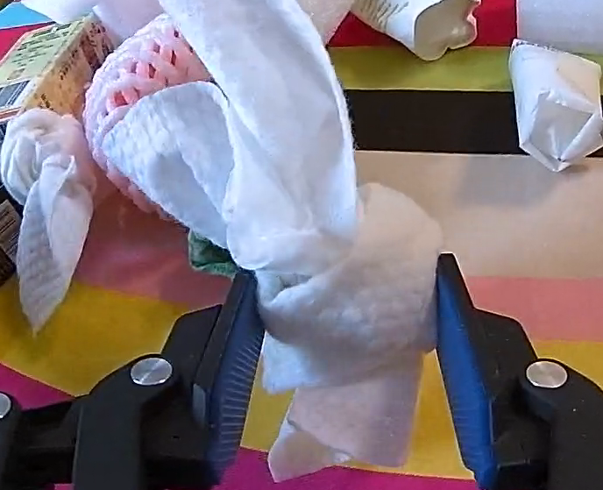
is the camera less than 30 centimetres away from pixel (128, 99)
True or false?
True
Camera distance of pixel (530, 61)? In centimeters, please. Round it.
19 centimetres
Give the depth of pixel (79, 243) relative to the camera. In centimeters, please. Round it.
18 centimetres
Out of pixel (160, 393) and pixel (273, 266), which one is the farther away?
Pixel (273, 266)
